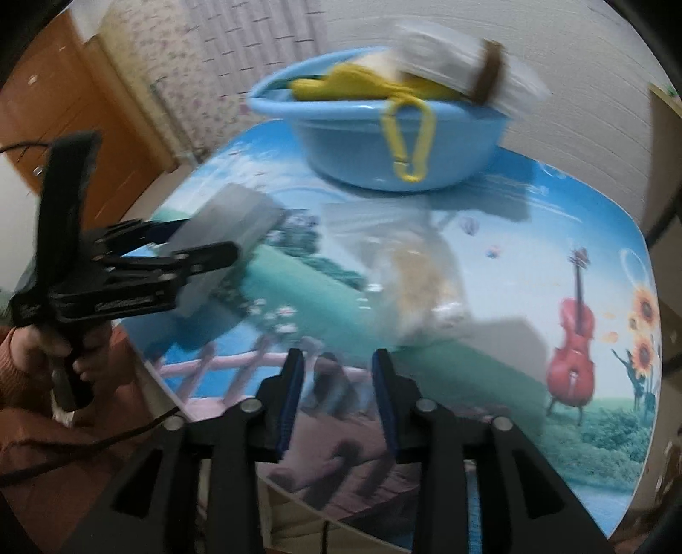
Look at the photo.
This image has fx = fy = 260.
Operator: At what distance from the camera does the basin at pixel (353,141) appear in mm? No need to be exact.
Robot: 148 millimetres
Operator: If I'm looking through this camera, how far away is the yellow clip strap at pixel (408,141) in mm? No need to be exact.
Robot: 137 millimetres
Operator: i need the depth for the spot at pixel (322,362)
(in mm) No need to be exact.
Robot: 145 millimetres
Operator: So how far away from us is the spot at pixel (318,263) in this picture in mm? No need to be exact.
Robot: 180 millimetres
Operator: Looking at this photo, would you say the spot at pixel (175,392) is nearer to the camera than the spot at pixel (395,506)? Write 1 for yes and 0 for no.
Robot: 0
Operator: the spot at pixel (279,175) further from lens than the spot at pixel (317,151)
Write 1 for yes and 0 for no.
Robot: 1
